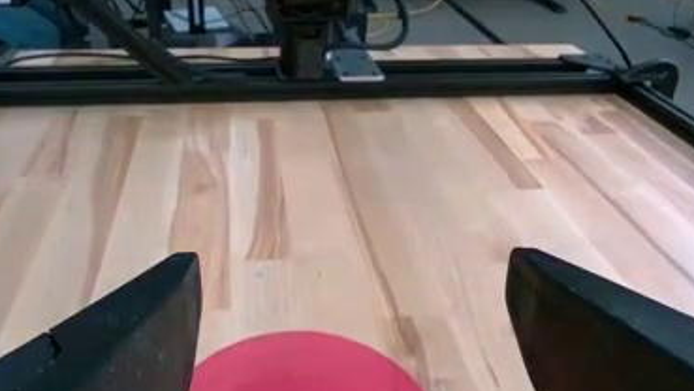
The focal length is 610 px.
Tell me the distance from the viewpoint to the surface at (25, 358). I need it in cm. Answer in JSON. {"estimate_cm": 7}
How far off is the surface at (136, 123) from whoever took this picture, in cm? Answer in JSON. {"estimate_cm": 60}
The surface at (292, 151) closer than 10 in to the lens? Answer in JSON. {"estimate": false}
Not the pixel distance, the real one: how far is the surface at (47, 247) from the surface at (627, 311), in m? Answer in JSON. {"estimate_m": 0.42}
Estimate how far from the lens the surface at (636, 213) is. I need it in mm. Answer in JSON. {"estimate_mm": 504}
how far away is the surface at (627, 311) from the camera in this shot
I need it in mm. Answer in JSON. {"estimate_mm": 82}
